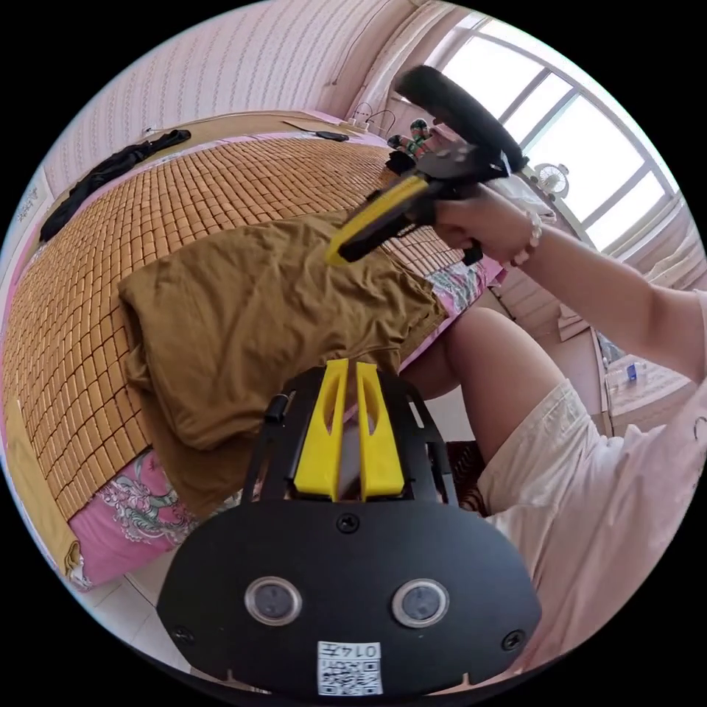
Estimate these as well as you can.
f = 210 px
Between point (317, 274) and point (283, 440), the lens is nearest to point (283, 440).
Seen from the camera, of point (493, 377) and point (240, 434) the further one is point (493, 377).
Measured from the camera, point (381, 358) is 299 millimetres away.
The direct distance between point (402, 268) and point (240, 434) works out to 366 millimetres.
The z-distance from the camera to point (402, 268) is 357 millimetres.
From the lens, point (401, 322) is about 321 millimetres away.
